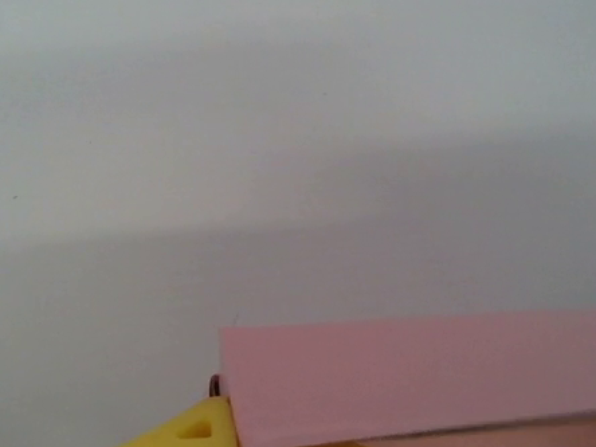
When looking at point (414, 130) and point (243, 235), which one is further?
point (414, 130)

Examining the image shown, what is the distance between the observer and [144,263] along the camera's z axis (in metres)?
0.203

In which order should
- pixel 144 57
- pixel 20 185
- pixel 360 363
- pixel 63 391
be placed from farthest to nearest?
pixel 144 57 > pixel 20 185 > pixel 63 391 > pixel 360 363

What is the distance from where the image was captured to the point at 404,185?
0.803 ft

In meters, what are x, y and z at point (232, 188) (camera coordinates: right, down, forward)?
(-0.028, -0.015, 0.226)

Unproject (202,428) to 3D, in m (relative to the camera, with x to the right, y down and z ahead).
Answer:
(-0.015, 0.032, 0.081)

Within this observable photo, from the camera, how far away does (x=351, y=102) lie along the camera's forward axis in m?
0.259

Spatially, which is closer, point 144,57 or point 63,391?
point 63,391

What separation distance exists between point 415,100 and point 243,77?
8.5 centimetres

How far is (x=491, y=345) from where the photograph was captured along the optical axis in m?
0.109

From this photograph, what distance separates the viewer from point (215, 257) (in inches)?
8.31

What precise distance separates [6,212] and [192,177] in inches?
3.03

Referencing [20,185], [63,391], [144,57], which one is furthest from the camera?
[144,57]

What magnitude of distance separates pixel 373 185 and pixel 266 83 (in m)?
0.071

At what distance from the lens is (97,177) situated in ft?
0.704

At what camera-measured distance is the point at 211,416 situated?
8.4cm

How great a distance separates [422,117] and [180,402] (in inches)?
6.82

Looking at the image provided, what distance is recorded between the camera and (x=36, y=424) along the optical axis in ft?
0.561

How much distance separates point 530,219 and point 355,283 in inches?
3.64

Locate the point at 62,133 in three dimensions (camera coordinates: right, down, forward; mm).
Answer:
(-102, -39, 220)

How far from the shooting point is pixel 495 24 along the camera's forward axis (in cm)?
30.2

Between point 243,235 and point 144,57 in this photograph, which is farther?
point 144,57

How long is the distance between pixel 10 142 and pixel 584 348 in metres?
0.215
